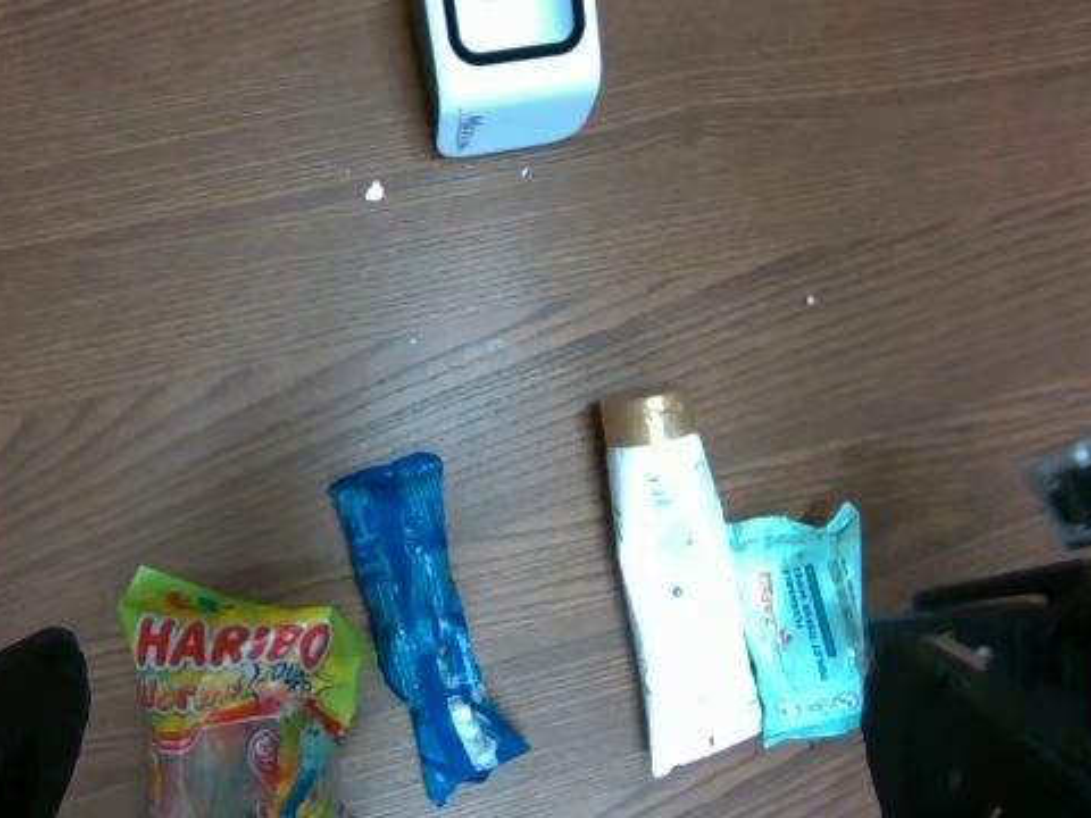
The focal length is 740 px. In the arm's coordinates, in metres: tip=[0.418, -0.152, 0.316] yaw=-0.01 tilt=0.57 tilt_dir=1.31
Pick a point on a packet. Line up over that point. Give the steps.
Packet: at (246, 662)
Going straight down, the gripper lands at: (372, 528)
Error right in the picture ≈ -0.059 m
Error up in the picture ≈ -0.064 m
Picture right, in the arm's axes = (cos(yaw), sin(yaw)) = (cos(-0.01), sin(-0.01)) = (1.000, -0.010)
Picture up, in the arm's axes = (-sin(yaw), cos(yaw)) = (0.010, 1.000)
Move = error right · picture right + error up · picture up = -0.059 · (1.000, -0.010) + (-0.064) · (0.010, 1.000) = (-0.060, -0.063) m
Goal = tip + move = (0.418, -0.152) + (-0.060, -0.063) = (0.358, -0.215) m
Length of the move = √((-0.060)² + (-0.063)²) = 0.087 m
Already lined up (within 0.02 m)? 0.087 ≥ 0.02, so no
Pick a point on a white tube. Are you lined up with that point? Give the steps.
White tube: at (676, 560)
Going straight down, the gripper lands at: (372, 528)
Error right in the picture ≈ 0.163 m
Error up in the picture ≈ -0.015 m
Picture right, in the arm's axes = (cos(yaw), sin(yaw)) = (cos(-0.01), sin(-0.01)) = (1.000, -0.010)
Picture up, in the arm's axes = (-sin(yaw), cos(yaw)) = (0.010, 1.000)
Move = error right · picture right + error up · picture up = 0.163 · (1.000, -0.010) + (-0.015) · (0.010, 1.000) = (0.163, -0.017) m
Goal = tip + move = (0.418, -0.152) + (0.163, -0.017) = (0.581, -0.169) m
Length of the move = √(0.163² + (-0.017)²) = 0.164 m
Lined up (within 0.02 m)? 0.164 ≥ 0.02, so no
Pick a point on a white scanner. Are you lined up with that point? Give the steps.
White scanner: at (514, 46)
Going straight down, the gripper lands at: (372, 528)
Error right in the picture ≈ 0.064 m
Error up in the picture ≈ 0.246 m
Picture right, in the arm's axes = (cos(yaw), sin(yaw)) = (cos(-0.01), sin(-0.01)) = (1.000, -0.010)
Picture up, in the arm's axes = (-sin(yaw), cos(yaw)) = (0.010, 1.000)
Move = error right · picture right + error up · picture up = 0.064 · (1.000, -0.010) + 0.246 · (0.010, 1.000) = (0.066, 0.245) m
Goal = tip + move = (0.418, -0.152) + (0.066, 0.245) = (0.484, 0.093) m
Length of the move = √(0.066² + 0.245²) = 0.254 m
Lined up (within 0.02 m)? 0.254 ≥ 0.02, so no
